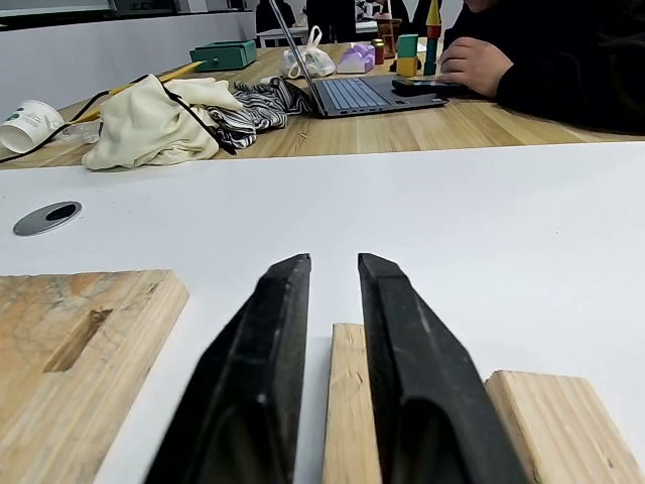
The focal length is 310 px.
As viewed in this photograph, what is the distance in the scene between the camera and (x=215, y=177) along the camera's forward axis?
37.2cm

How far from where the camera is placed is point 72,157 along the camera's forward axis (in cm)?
47.1

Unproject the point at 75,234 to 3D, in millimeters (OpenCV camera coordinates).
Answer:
(-238, -19, 289)

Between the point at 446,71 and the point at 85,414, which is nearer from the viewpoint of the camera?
the point at 85,414

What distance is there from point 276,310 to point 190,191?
0.32 m

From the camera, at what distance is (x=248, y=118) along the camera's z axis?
501 mm

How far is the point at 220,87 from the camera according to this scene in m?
0.46

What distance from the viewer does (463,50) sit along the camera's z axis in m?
0.57

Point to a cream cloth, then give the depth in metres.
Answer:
(157,120), 0.377 metres

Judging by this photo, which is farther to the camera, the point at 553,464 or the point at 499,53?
the point at 499,53

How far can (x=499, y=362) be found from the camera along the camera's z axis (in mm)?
161

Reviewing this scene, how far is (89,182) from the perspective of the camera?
1.258 feet

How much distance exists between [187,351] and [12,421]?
75mm

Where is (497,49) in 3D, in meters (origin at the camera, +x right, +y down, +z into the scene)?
(0.300, -0.361, 0.540)

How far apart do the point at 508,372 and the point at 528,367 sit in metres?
0.04

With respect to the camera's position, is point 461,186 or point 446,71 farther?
point 446,71

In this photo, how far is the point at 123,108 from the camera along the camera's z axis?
1.214 ft

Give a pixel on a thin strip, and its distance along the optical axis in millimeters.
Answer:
(349,404), 129 millimeters

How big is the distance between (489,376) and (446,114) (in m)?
0.50
